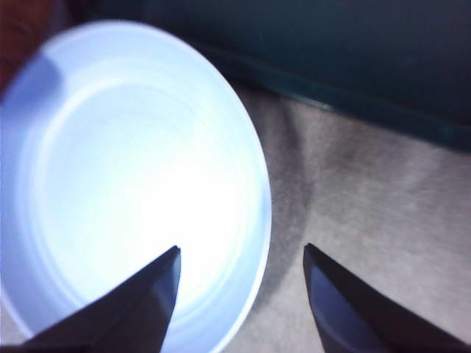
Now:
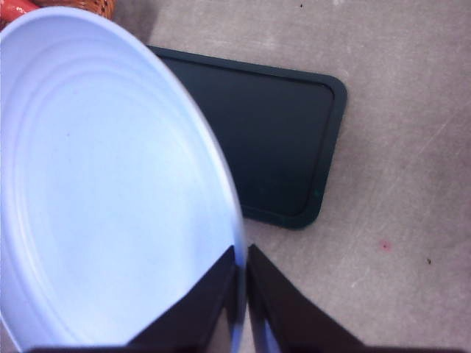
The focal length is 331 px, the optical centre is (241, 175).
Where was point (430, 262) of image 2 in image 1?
out of view
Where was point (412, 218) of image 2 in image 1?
out of view
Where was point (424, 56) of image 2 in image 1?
out of view
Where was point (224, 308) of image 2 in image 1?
on the gripper
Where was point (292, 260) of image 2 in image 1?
[440, 216]
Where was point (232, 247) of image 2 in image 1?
on the gripper
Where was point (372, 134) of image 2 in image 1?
out of view
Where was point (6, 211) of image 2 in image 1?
out of view
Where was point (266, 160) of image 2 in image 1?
out of view
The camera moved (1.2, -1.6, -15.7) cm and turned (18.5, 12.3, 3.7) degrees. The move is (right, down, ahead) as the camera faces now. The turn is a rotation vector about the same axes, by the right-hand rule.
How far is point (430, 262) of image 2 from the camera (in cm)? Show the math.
In image 1: out of view, so can't triangulate
Depth by eye ≈ 29.2 cm
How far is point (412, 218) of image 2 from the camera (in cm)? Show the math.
In image 1: out of view, so can't triangulate
Depth by eye ≈ 30.4 cm
